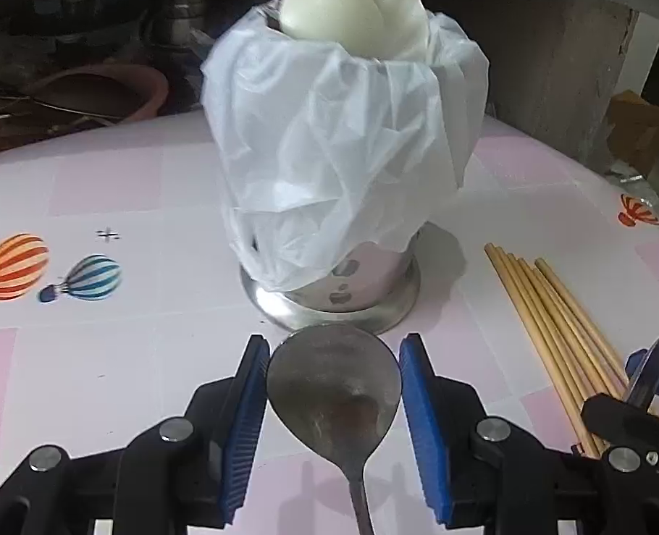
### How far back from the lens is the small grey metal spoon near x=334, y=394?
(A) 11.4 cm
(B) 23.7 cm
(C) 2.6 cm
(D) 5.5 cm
(A)

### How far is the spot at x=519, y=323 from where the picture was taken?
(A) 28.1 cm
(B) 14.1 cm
(A)

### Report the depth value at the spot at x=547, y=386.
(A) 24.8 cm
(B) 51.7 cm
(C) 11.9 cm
(A)

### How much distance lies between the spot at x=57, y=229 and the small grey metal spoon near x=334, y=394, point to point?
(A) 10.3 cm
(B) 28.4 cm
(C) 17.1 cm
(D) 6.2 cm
(B)

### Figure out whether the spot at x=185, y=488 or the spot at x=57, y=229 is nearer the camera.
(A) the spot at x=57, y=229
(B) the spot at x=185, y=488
(B)

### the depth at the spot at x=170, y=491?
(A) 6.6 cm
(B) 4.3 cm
(A)

